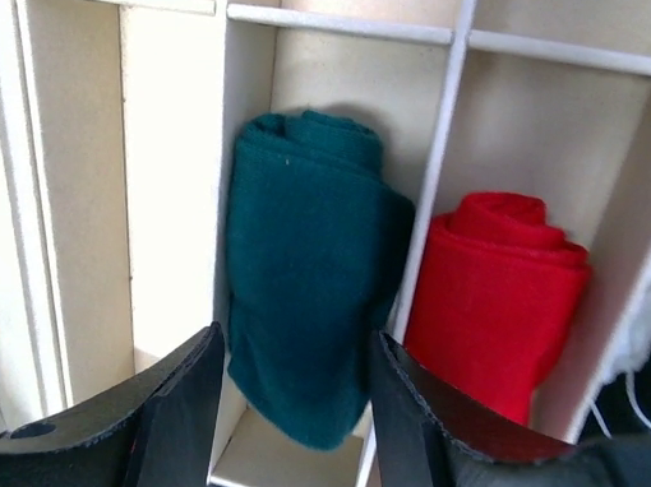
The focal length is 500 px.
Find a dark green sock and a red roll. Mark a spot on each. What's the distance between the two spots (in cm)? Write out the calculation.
Dark green sock: at (305, 264), depth: about 13.9 cm
Red roll: at (497, 290), depth: about 13.2 cm
Offset in the image plane: about 5.1 cm
Depth offset = 13.9 - 13.2 = 0.7 cm
Total distance = sqrt(offset in the image plane^2 + depth offset^2) = sqrt(5.1^2 + 0.7^2) = 5.1 cm
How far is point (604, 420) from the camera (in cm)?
16.0
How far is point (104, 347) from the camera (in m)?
0.207
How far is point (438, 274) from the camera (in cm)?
13.7
